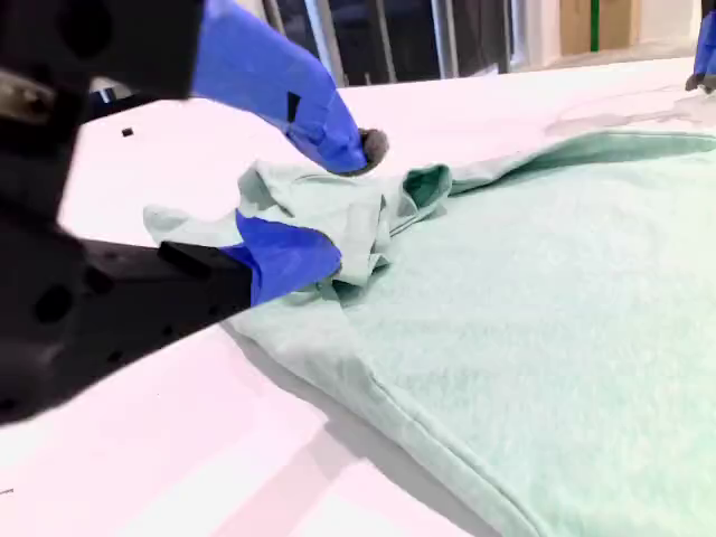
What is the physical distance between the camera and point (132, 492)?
133mm

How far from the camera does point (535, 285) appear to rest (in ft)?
0.613

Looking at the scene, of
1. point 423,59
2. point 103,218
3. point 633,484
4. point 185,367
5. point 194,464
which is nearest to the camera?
point 633,484

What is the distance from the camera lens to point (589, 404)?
0.131 metres

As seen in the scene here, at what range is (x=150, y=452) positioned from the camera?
14.5 centimetres

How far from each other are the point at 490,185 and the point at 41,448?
0.254 metres

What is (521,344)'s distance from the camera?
6.20 inches

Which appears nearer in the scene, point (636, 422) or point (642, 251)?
point (636, 422)

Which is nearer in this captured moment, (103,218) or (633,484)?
(633,484)

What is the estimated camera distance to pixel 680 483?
10.8 centimetres

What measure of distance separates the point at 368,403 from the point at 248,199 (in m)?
0.237

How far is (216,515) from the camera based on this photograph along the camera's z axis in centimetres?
12.2

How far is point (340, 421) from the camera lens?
14.1 cm

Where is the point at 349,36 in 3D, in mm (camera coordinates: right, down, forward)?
(-111, -813, 1620)

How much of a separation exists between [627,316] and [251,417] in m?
0.126

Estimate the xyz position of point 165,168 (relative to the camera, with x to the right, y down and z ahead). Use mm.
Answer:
(-238, -109, 533)

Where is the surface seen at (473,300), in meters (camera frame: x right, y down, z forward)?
(0.035, 0.018, 0.185)

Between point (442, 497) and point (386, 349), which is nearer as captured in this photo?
point (442, 497)

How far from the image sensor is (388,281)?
210 millimetres

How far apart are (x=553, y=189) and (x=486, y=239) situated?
2.73 inches

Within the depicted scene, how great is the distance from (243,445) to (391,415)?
49 mm

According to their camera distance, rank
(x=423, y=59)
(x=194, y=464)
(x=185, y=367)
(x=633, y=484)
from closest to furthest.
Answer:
(x=633, y=484) < (x=194, y=464) < (x=185, y=367) < (x=423, y=59)

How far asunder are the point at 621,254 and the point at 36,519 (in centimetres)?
21.4
